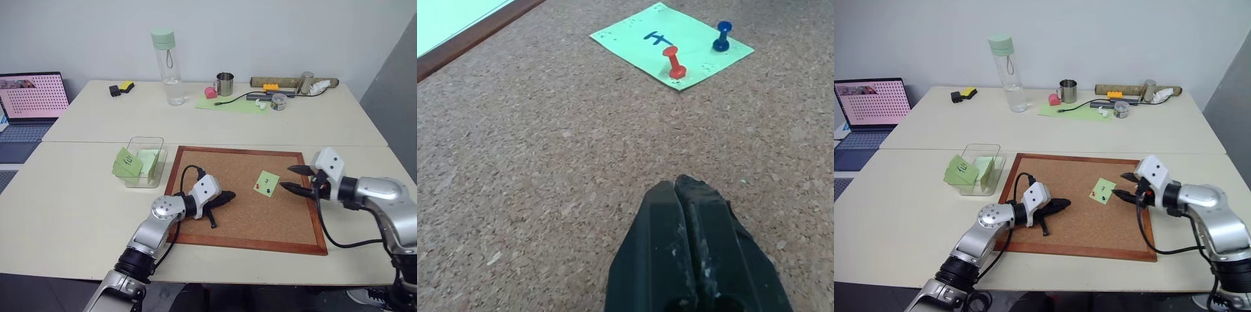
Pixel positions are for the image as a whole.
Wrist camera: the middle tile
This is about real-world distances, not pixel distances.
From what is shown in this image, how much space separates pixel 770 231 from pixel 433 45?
227 mm

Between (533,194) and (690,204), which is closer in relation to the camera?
(690,204)

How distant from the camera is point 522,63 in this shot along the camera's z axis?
0.18 meters

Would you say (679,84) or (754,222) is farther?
(679,84)

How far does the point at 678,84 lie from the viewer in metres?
0.15

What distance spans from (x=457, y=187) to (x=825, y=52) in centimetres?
16.4

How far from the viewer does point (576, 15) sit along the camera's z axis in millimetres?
212

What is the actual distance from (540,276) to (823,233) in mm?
81

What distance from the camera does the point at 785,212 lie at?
0.10 m

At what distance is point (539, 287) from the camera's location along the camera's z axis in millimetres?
94

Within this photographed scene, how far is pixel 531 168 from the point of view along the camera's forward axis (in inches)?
4.95

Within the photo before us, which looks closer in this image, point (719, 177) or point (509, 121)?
point (719, 177)

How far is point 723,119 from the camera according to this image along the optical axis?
0.425 ft

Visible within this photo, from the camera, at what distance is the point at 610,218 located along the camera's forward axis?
10.6cm

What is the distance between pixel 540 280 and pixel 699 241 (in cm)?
5.3

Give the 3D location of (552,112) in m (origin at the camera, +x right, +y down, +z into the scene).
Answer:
(-0.030, -0.018, 0.146)

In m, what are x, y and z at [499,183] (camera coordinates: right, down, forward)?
(-0.044, 0.010, 0.122)
